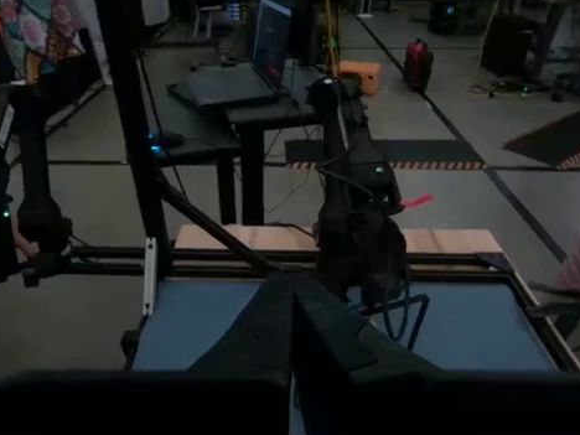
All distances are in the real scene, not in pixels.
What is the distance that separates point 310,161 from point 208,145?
1.830 m

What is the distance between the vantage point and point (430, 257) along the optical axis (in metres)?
0.913

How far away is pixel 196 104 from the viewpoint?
128.6 cm

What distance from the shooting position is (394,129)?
3542 millimetres

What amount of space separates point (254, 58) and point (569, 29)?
4.202 meters

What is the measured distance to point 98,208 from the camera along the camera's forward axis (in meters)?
2.496

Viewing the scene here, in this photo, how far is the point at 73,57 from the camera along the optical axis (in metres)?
3.479

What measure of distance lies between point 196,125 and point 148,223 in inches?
25.63

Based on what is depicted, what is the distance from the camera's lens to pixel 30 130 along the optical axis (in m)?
0.727

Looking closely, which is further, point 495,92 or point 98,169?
point 495,92

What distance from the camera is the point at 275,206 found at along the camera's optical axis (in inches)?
99.72

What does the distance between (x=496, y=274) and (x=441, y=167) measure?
229.8 centimetres

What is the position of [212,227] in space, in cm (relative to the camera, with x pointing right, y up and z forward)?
(-15.3, -2.0, 78.2)

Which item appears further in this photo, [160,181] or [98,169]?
[98,169]

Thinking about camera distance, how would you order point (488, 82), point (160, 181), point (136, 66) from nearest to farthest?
point (136, 66) < point (160, 181) < point (488, 82)

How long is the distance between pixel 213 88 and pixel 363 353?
140.2 cm

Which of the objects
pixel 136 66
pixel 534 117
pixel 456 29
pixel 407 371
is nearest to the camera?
pixel 407 371

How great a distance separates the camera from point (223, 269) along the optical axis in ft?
2.803

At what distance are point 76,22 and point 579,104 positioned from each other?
4.696 m

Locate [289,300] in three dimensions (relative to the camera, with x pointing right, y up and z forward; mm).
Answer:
(0, -18, 86)

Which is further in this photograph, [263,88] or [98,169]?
[98,169]

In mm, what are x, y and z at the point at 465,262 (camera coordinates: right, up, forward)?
(374, -96, 905)

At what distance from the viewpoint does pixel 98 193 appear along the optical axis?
2.642 meters
